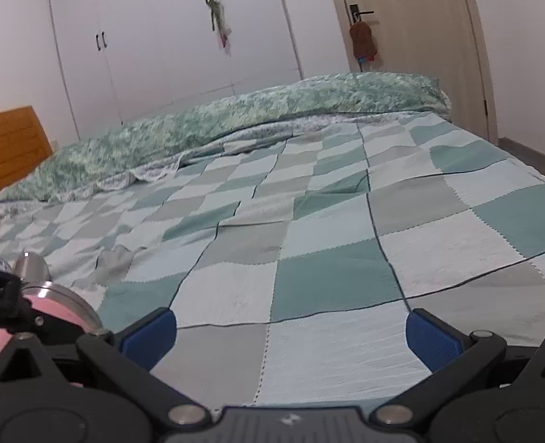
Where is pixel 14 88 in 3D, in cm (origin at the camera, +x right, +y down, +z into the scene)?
(-172.5, -88.2, 176.4)

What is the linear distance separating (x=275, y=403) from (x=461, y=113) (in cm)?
232.8

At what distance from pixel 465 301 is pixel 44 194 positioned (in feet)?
4.773

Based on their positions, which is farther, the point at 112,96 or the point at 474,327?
the point at 112,96

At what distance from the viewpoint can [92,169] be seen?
3.904 feet

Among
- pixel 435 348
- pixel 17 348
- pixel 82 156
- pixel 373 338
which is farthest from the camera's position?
pixel 82 156

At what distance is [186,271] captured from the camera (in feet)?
1.238

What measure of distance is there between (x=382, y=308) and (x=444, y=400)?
0.595ft

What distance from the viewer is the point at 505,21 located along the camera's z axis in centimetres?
145.8

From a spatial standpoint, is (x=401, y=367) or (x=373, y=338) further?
(x=373, y=338)

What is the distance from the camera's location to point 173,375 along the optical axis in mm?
223

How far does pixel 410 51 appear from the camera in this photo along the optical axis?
1894mm

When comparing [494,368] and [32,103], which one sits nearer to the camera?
[494,368]

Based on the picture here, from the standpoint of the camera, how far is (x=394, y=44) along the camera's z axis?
6.207ft

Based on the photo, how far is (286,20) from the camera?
192.4cm

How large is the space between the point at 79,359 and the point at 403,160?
0.468 meters

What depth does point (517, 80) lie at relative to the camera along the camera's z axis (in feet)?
5.142

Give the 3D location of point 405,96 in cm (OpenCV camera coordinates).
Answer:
(39.0, -37.3, 95.2)

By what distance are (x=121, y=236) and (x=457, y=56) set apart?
220.6 cm

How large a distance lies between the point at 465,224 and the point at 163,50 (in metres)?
2.320

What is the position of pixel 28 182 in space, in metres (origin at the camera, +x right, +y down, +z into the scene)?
(-1.067, -0.172, 1.267)

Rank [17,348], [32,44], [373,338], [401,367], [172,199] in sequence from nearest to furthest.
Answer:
[17,348]
[401,367]
[373,338]
[172,199]
[32,44]

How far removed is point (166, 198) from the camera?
0.710 metres
